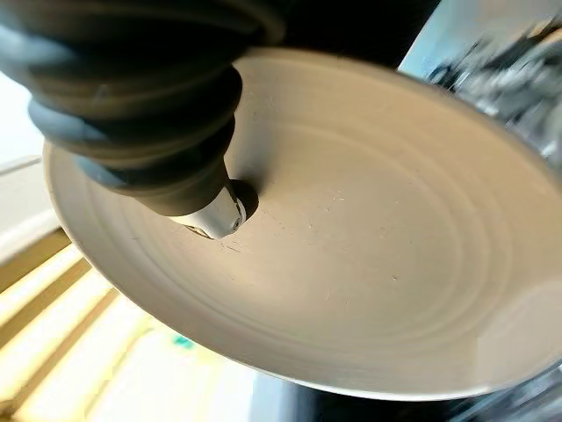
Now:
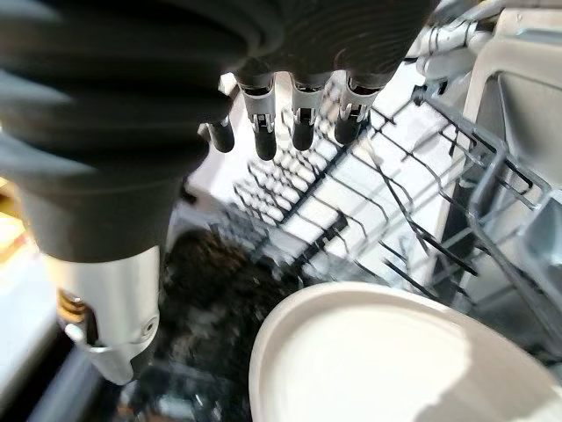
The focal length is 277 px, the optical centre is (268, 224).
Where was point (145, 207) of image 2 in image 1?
on the gripper
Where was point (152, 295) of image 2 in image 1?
moved
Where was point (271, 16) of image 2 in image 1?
on the gripper
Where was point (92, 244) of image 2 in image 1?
on the gripper
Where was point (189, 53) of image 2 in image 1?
on the gripper
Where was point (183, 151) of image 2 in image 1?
on the gripper
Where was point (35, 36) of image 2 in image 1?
on the gripper
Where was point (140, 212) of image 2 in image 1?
on the gripper
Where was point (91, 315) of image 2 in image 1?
on the gripper
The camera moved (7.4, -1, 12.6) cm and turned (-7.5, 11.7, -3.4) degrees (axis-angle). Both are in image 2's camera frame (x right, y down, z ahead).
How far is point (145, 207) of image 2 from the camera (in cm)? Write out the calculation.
Match in image 1: it moves with the camera, so can't triangulate
Estimated depth ~ 6.0 cm
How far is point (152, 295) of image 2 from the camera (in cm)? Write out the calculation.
Match in image 1: it moved, so can't triangulate
Estimated depth ~ 7.7 cm
